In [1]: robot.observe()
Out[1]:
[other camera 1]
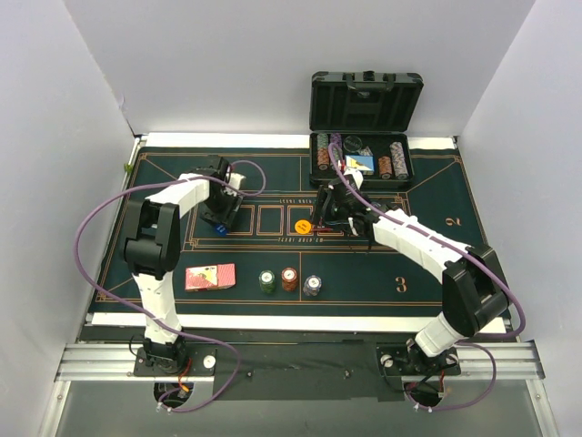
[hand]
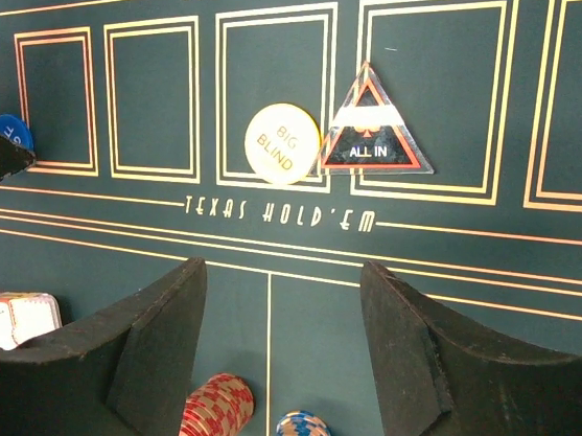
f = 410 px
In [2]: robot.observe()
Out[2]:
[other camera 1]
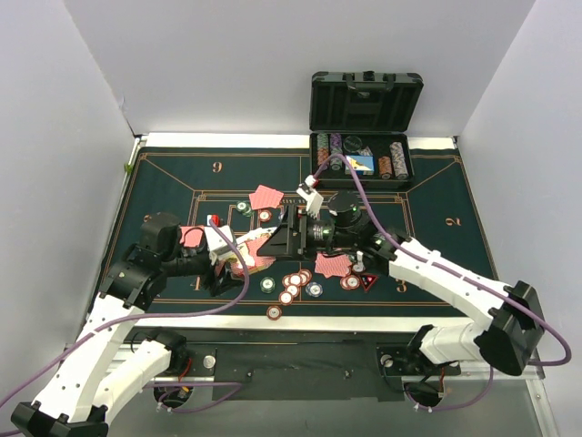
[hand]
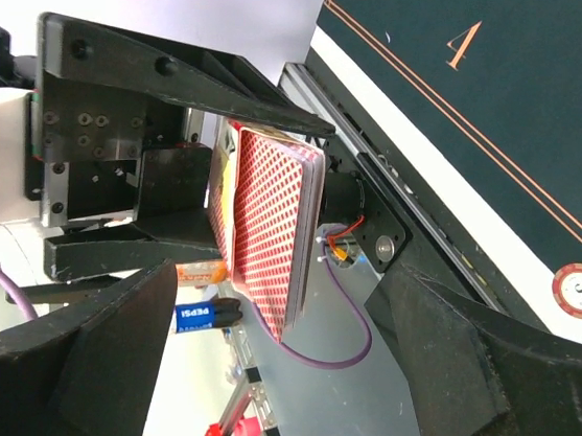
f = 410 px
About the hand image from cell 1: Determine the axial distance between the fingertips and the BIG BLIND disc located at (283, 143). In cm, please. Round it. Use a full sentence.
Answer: Projected onto the approach axis, the distance from the fingertips to the BIG BLIND disc located at (283, 143) comes to 11 cm.
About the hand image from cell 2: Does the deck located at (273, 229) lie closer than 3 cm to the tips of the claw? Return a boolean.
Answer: True
